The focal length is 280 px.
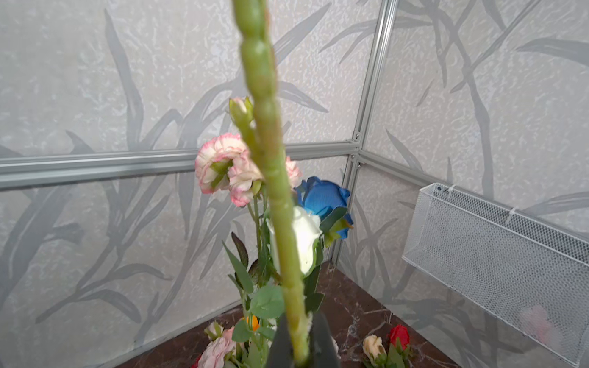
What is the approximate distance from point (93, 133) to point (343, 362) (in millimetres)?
648

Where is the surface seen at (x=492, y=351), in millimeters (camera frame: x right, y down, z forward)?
(478, 375, 690)

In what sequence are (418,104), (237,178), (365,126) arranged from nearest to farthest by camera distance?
1. (237,178)
2. (418,104)
3. (365,126)

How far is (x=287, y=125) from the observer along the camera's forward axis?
0.697 meters

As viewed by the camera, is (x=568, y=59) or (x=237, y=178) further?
(x=568, y=59)

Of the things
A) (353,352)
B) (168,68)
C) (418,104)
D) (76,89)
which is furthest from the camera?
(418,104)

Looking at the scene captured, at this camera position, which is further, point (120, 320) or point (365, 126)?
point (365, 126)

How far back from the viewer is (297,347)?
76 mm

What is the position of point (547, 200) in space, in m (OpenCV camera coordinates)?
(0.526, 0.031, 0.573)

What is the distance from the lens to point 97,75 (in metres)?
0.427

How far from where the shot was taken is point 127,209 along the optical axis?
0.529m

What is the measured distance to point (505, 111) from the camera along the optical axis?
0.604 metres

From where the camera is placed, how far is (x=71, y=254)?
496mm

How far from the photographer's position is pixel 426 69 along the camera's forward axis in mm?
714

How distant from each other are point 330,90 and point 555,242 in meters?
0.574

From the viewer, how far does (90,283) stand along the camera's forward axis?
534 mm

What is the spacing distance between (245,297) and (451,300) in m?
0.688

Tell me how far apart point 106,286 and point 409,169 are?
2.393 feet

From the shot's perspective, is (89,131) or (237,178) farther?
(89,131)

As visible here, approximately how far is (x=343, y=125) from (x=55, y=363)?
2.585 feet

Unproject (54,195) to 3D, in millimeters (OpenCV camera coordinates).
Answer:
(-364, 15, 449)

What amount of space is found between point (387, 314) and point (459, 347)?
0.618 feet

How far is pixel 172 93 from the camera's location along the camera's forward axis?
504 millimetres
